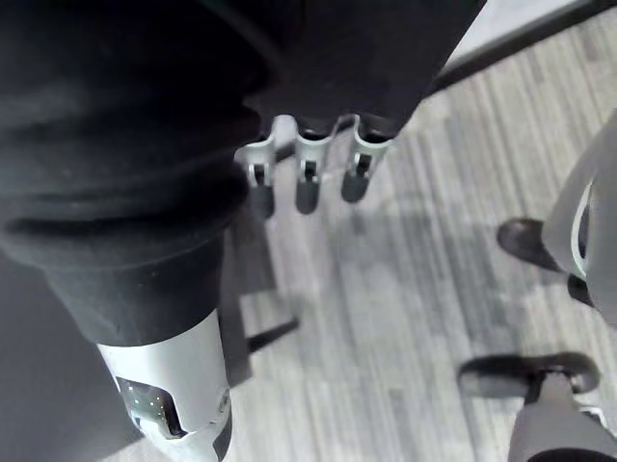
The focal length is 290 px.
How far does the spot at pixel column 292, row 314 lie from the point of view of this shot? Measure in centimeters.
The spot at pixel column 292, row 314 sits about 72.2 cm away.
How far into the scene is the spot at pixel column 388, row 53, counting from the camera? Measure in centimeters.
6.0 cm or so.
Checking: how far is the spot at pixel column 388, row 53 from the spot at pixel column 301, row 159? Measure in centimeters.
8.7 cm
